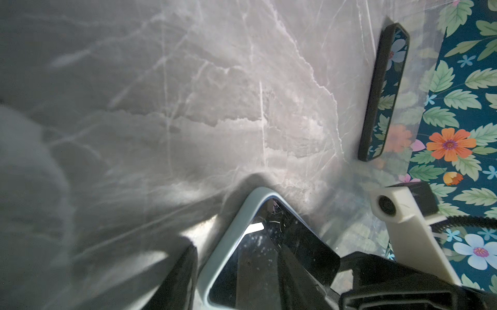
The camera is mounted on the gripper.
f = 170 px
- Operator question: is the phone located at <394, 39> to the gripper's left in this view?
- No.
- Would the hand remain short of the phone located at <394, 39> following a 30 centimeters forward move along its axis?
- No.
